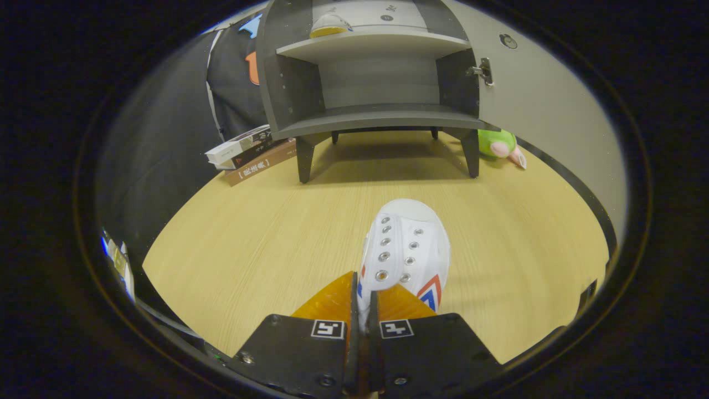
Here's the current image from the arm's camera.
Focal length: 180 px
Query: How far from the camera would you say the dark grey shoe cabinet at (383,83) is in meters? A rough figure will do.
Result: 0.40
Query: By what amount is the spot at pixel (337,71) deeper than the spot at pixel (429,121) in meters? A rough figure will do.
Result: 0.16
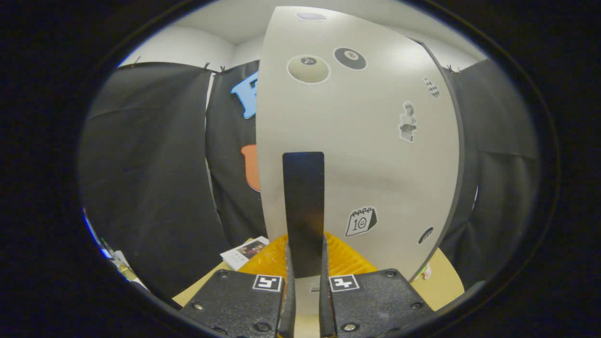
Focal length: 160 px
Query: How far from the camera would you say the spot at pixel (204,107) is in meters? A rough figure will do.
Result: 0.90
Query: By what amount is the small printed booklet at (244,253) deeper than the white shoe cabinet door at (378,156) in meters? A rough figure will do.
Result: 0.40
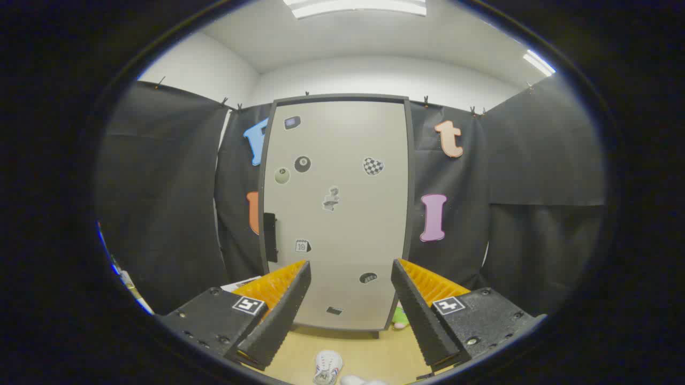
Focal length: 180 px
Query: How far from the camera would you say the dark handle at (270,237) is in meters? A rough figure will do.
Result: 0.42
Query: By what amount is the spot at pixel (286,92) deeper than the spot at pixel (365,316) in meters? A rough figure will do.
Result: 0.75
